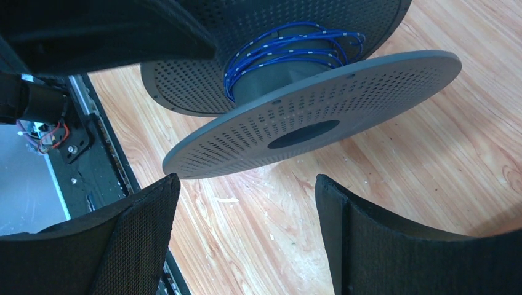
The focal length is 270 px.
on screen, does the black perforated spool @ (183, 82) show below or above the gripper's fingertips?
Above.
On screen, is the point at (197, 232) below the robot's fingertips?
Yes.
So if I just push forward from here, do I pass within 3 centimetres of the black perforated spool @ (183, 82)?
No.
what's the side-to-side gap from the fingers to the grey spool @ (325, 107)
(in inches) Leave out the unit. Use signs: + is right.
+1.5
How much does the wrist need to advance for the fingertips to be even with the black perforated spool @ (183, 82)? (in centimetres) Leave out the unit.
5.4
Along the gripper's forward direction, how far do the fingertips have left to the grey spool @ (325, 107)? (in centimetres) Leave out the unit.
1.3
